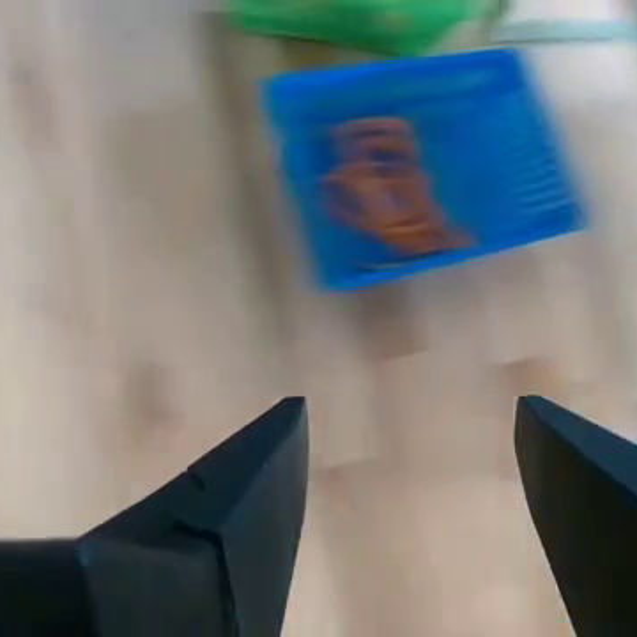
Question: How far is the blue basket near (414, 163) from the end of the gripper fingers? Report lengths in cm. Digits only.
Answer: 27

